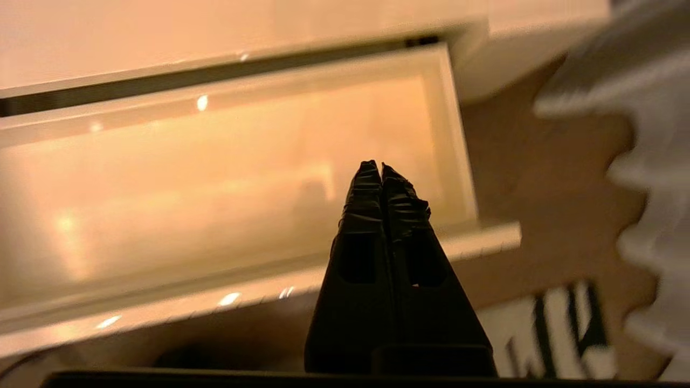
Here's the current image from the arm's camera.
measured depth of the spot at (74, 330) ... 31.5 cm
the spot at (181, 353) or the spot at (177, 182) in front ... the spot at (177, 182)
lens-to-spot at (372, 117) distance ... 44.5 cm
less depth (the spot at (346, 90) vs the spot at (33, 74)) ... the spot at (33, 74)
